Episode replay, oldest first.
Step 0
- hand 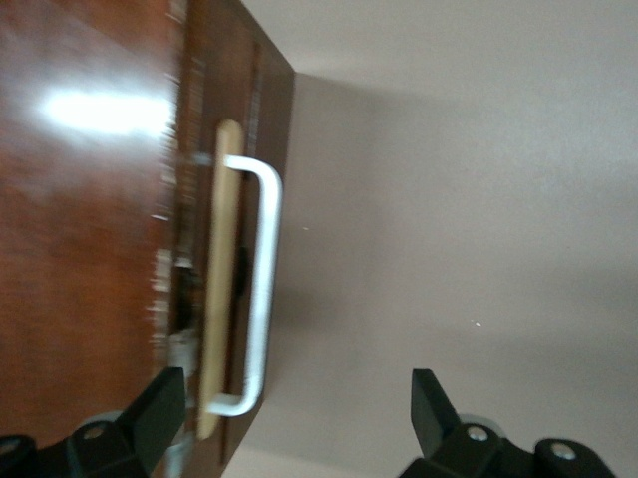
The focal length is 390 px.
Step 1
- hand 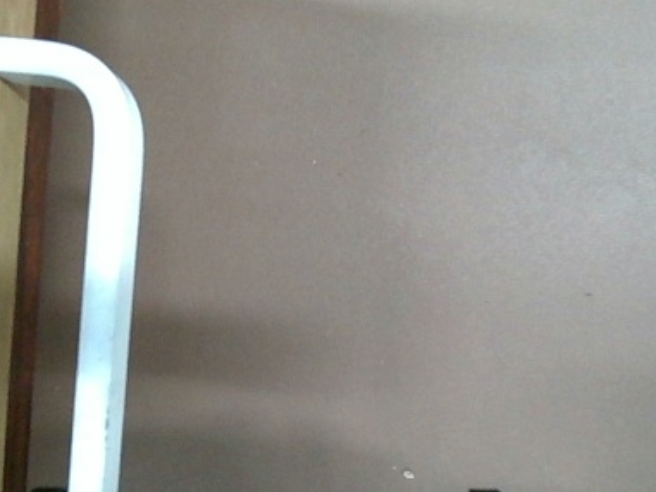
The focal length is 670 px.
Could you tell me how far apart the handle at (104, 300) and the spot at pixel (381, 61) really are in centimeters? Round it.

19

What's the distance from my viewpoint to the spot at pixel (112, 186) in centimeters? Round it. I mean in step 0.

18

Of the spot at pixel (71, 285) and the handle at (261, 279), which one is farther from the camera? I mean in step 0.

handle at (261, 279)

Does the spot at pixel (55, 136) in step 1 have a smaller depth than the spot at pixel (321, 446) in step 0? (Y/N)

Y

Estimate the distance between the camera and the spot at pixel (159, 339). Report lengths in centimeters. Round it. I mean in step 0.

19

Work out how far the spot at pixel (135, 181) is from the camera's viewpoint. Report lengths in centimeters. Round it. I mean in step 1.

14

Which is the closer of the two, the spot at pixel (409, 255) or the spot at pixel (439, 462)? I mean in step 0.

spot at pixel (439, 462)

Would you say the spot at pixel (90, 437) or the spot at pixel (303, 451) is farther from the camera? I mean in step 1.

spot at pixel (303, 451)

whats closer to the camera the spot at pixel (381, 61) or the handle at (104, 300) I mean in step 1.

handle at (104, 300)

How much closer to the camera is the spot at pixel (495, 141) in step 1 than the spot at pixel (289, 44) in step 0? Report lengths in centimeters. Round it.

9

